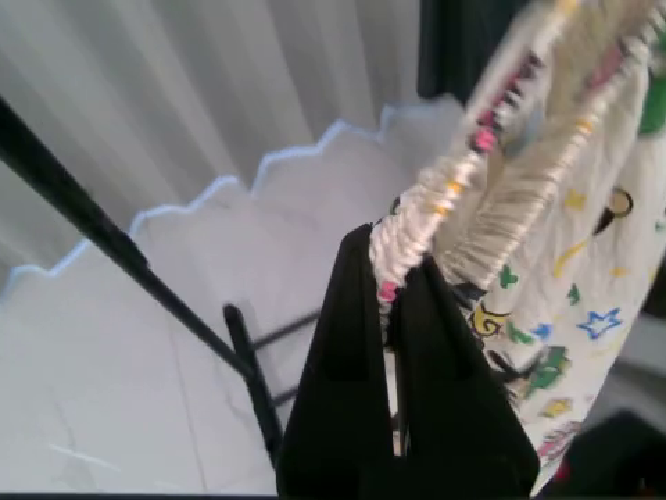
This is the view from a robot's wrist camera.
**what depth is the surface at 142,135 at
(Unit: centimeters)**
Somewhere near 112.9 centimeters.

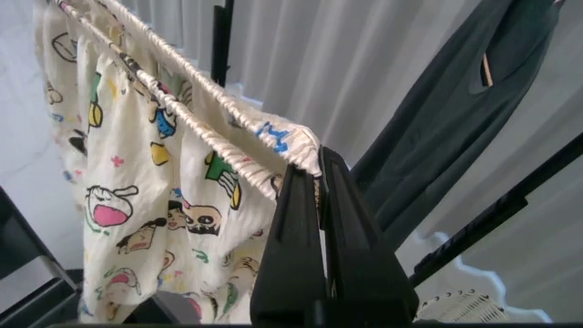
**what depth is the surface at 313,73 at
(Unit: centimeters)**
Somewhere near 135.6 centimeters.

